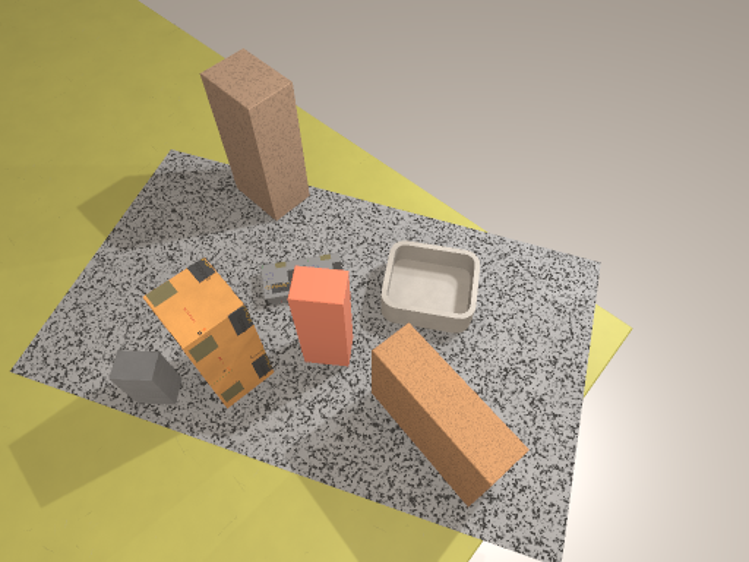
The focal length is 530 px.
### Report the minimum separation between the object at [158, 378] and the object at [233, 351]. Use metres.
0.020

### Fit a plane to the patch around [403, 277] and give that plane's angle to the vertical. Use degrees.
90

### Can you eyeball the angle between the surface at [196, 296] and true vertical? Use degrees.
90

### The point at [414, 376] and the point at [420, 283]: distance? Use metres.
0.221

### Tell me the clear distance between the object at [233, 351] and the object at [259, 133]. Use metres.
0.183

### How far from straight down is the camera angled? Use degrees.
31

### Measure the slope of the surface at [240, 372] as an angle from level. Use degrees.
90

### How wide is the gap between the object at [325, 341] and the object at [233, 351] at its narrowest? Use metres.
0.040

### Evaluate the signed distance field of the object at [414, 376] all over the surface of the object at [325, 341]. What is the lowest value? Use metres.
0.044

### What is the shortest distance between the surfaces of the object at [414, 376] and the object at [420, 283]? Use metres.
0.061

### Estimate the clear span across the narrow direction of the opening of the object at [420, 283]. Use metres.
0.090

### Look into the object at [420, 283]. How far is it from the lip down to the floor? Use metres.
0.035

